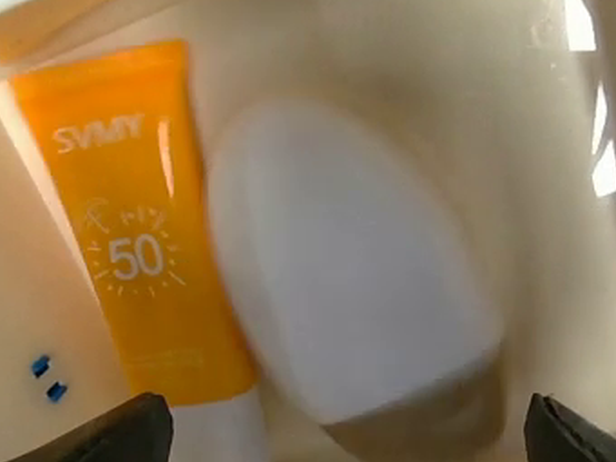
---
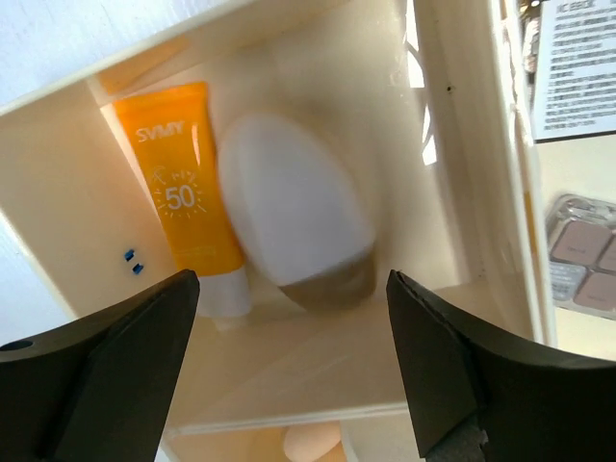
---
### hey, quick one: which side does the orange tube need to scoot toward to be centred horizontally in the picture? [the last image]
right

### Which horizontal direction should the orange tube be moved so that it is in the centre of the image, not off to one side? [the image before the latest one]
right

